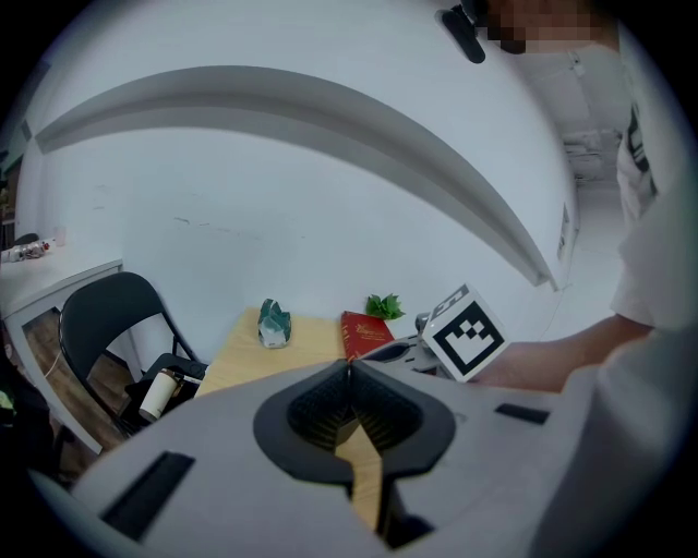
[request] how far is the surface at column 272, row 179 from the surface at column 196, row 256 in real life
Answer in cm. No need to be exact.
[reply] 39 cm
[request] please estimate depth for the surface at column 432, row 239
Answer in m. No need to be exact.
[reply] 0.68 m
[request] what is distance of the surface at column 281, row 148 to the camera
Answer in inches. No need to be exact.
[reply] 17 in
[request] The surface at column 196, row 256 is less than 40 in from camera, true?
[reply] yep
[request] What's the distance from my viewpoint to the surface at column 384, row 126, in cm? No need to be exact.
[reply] 44 cm
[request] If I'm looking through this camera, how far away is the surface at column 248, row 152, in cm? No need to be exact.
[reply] 42 cm
